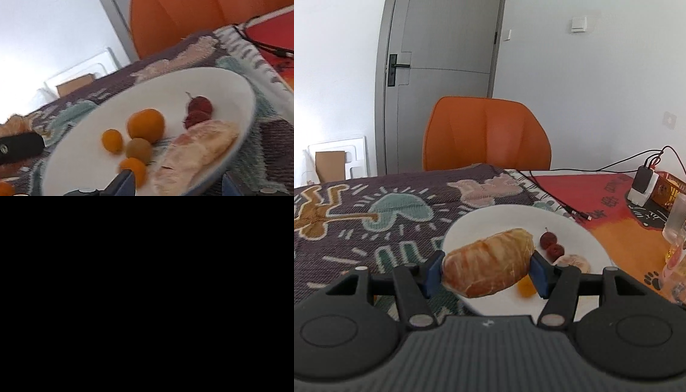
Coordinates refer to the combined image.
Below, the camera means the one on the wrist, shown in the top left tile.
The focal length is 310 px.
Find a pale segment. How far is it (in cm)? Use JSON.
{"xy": [194, 155], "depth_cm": 23.5}
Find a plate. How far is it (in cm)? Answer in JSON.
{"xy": [83, 172], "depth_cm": 28.8}
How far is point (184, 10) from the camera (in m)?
0.768
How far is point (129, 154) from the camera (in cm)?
27.1
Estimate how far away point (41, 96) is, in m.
1.674
